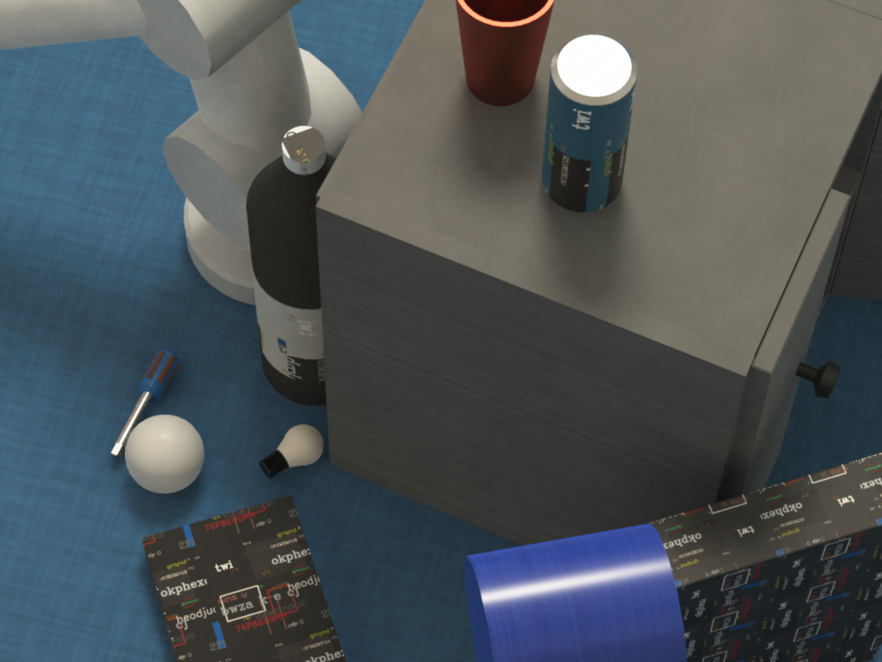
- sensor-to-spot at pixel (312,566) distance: 6.6 ft
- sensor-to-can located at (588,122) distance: 5.4 ft
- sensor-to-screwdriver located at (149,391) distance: 6.8 ft
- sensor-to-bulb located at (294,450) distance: 6.7 ft
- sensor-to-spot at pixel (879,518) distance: 5.8 ft
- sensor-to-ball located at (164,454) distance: 6.6 ft
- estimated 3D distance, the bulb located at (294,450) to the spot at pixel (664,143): 1.5 ft
